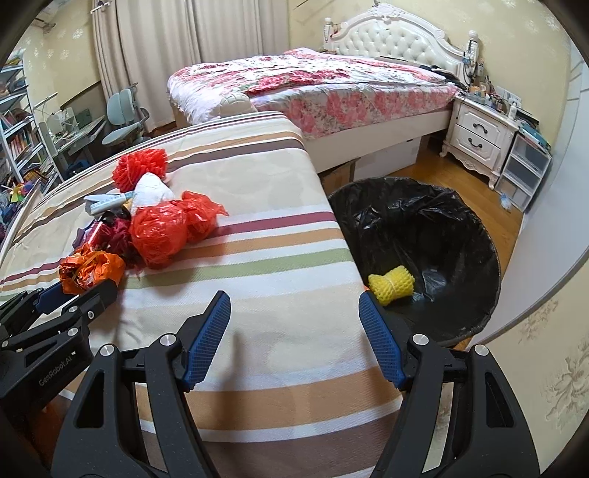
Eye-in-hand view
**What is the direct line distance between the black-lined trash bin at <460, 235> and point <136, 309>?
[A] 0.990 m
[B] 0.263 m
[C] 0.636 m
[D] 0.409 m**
D

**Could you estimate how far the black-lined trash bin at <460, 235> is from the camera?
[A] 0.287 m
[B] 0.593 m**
A

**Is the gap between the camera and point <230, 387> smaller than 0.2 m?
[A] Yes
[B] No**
A

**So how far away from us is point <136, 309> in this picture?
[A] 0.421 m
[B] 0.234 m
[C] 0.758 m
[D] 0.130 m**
D

